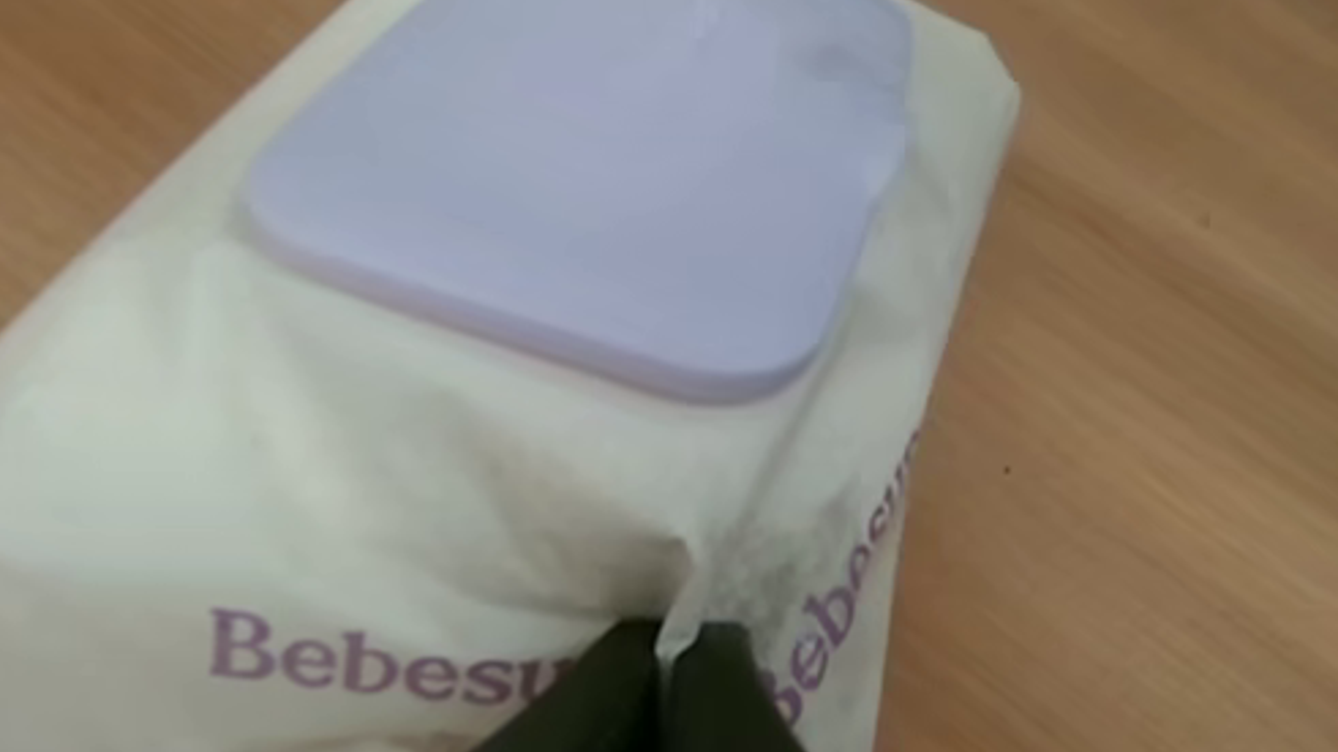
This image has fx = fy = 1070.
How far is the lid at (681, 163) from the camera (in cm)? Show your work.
Physical size ≈ 6.8 cm
Edges: (358, 60), (867, 223)
Apparent size = √((867 - 358)² + (223 - 60)²) = 534 px
Distance = focal length · physical size / apparent size = 1070 · 6.8 / 534 = 13.6 cm
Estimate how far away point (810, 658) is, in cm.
13.6
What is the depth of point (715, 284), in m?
0.127
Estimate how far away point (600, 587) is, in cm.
11.5
